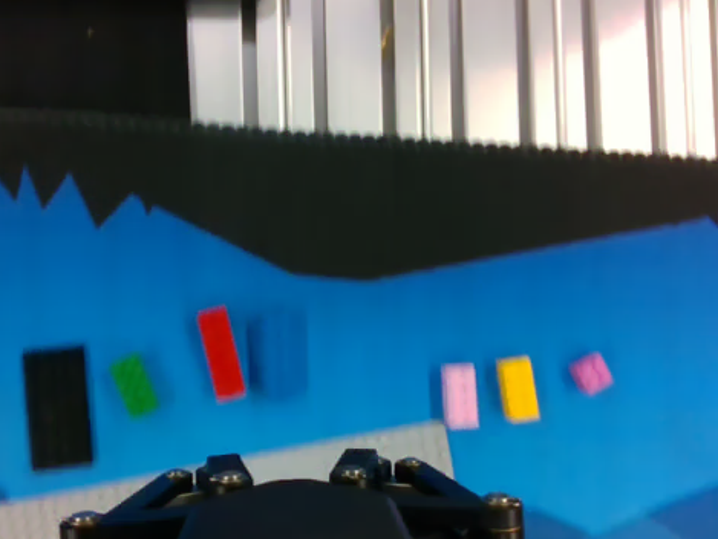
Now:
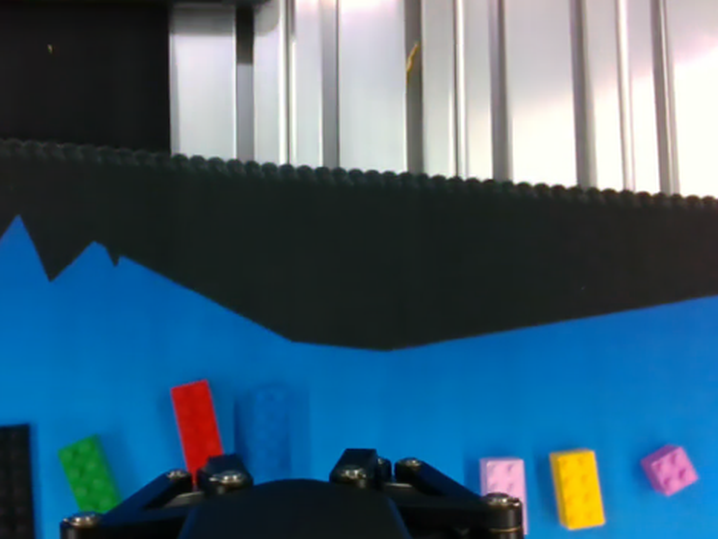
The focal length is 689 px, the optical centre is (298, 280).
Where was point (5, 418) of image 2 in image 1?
[64, 339]
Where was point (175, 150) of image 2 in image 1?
[194, 116]
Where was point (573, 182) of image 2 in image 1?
[516, 139]
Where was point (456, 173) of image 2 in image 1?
[423, 131]
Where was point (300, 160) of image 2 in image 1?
[296, 121]
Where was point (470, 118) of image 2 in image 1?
[434, 86]
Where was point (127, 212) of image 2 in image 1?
[156, 170]
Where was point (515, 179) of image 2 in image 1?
[470, 139]
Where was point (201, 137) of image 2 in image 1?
[215, 102]
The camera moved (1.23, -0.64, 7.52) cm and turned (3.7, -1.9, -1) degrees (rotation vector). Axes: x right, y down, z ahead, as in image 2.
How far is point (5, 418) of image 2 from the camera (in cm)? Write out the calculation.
Match in image 1: (64, 339)
Lens distortion: small
Without the rotation = (64, 339) rotated by (-3.7, 1.9, 1) degrees = (86, 379)
Disparity in x = 86 - 5 = 81 px
Pixels from centre = 86 - 298 = -212 px
Depth = (focal length · move right - pixels from centre · move ahead) / disparity = (689 · 1.23 - (-212) · 7.52) / 81 = (847.47 - (-1594.24)) / 81 = 2441.71 / 81 = 30.1 cm
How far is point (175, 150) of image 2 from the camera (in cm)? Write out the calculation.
Match in image 1: (194, 116)
Lens distortion: small
Without the rotation = (194, 116) rotated by (-3.7, 1.9, 1) degrees = (221, 161)
Disparity in x = 221 - 175 = 46 px
Pixels from centre = 221 - 298 = -77 px
Depth = (focal length · move right - pixels from centre · move ahead) / disparity = (689 · 1.23 - (-77) · 7.52) / 46 = (847.47 - (-579.04)) / 46 = 1426.51 / 46 = 31.0 cm
